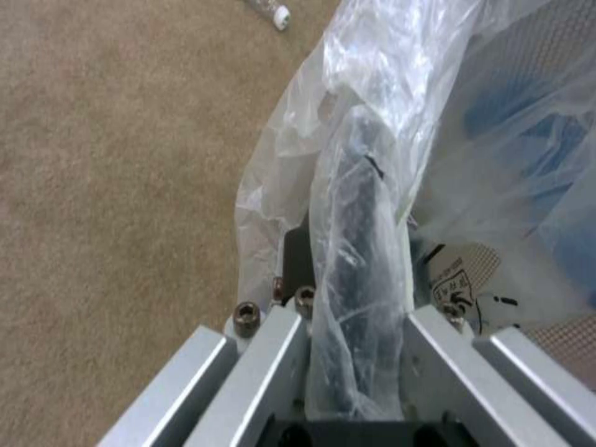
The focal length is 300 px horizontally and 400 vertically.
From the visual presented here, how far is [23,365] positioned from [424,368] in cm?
41.2

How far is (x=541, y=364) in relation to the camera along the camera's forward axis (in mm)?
72

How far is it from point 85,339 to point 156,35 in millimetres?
382

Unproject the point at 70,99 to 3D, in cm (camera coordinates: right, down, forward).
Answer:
(-32.8, -13.7, 43.0)

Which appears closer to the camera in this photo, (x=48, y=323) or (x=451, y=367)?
(x=451, y=367)

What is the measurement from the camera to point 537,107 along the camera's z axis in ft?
0.552

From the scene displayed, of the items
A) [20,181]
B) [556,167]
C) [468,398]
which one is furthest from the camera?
[20,181]

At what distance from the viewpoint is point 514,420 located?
59mm

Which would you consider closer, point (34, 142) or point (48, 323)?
point (48, 323)

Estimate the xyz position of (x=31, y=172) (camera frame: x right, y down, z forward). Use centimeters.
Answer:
(-34.1, -5.2, 38.3)

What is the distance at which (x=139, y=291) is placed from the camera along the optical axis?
1.240ft

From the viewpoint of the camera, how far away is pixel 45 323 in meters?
0.337

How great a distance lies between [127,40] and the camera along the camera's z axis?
493 mm

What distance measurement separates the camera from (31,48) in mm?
437

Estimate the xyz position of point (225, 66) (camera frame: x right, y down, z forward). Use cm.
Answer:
(-12.9, -21.4, 53.8)

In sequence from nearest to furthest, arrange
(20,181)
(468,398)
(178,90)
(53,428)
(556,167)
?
(468,398) < (556,167) < (53,428) < (20,181) < (178,90)

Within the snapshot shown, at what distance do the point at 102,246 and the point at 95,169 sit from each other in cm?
8.7

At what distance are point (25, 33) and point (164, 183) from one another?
0.269 m

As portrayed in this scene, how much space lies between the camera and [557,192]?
18.3cm

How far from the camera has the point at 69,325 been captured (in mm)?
343

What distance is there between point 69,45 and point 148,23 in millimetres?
122

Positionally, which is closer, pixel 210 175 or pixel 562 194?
pixel 562 194
